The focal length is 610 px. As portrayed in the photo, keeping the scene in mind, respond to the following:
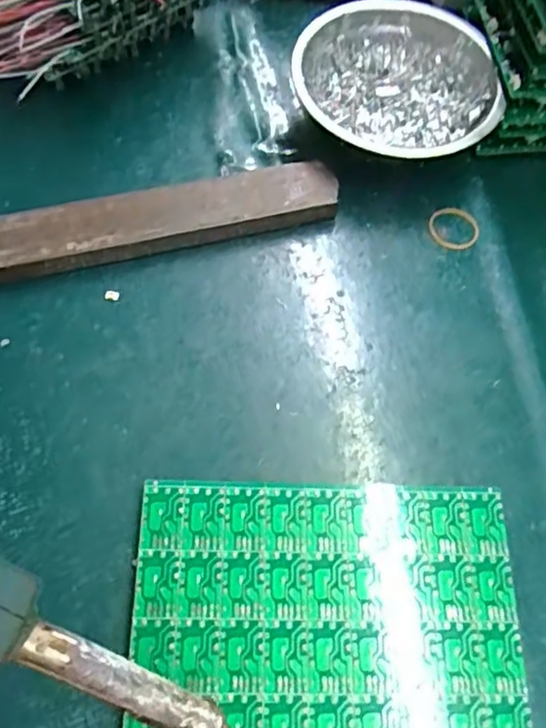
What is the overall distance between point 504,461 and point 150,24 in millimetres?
348

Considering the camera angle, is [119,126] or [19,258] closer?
[19,258]

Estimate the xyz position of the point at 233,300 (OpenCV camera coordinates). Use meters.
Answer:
(-0.022, -0.036, 0.343)

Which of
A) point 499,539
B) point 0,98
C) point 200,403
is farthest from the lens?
point 0,98

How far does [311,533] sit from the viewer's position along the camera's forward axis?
0.278m

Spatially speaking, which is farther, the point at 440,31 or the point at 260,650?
the point at 440,31

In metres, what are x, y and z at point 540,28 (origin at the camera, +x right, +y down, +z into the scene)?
(0.149, -0.187, 0.342)

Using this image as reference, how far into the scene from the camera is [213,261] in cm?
35.5

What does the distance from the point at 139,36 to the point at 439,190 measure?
0.220 m

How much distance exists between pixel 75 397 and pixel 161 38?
26.2cm

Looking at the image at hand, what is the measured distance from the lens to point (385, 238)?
366mm

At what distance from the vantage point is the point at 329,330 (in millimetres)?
338

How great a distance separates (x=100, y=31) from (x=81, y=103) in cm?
4.7

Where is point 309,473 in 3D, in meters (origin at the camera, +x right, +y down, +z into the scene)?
(0.018, 0.055, 0.303)

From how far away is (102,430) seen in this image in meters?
0.309

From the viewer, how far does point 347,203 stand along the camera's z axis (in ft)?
1.221

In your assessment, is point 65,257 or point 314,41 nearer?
point 65,257

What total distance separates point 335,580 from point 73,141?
30.4cm

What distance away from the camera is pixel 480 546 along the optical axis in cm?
28.0

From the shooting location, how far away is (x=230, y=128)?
394 millimetres

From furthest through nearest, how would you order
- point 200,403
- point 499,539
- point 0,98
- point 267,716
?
point 0,98 → point 200,403 → point 499,539 → point 267,716

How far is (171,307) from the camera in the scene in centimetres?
33.9

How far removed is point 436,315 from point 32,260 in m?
0.227
